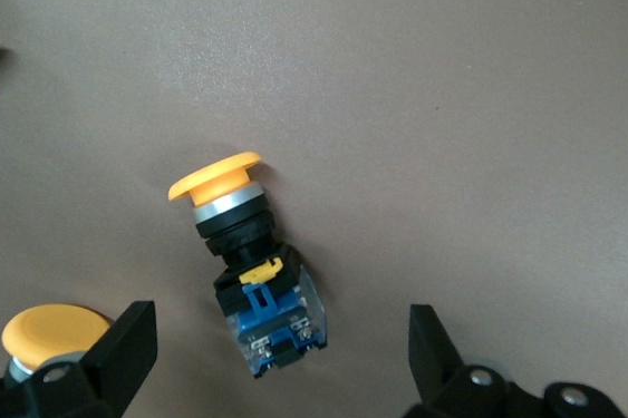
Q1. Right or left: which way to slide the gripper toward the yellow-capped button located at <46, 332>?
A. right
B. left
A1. B

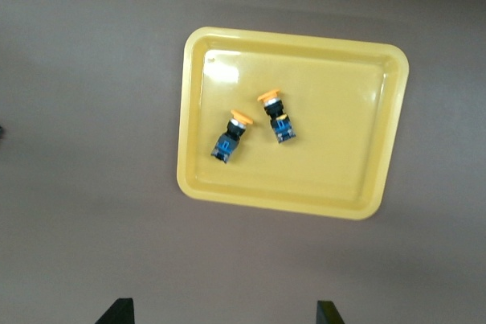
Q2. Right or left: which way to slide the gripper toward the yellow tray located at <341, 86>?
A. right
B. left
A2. A

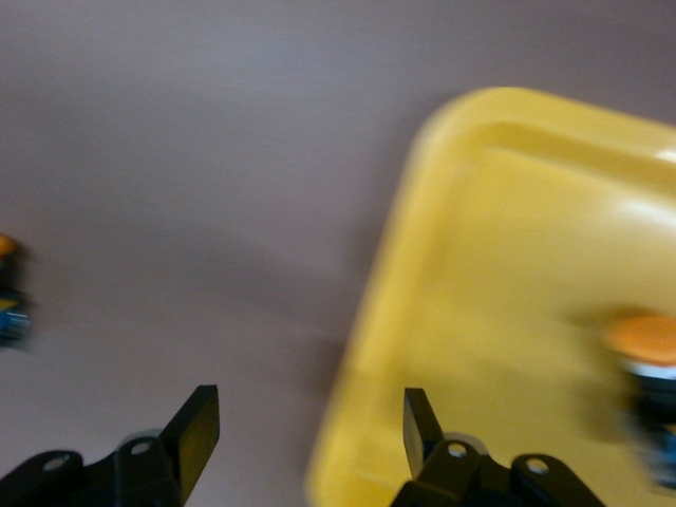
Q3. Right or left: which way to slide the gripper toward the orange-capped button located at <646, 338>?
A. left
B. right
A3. B

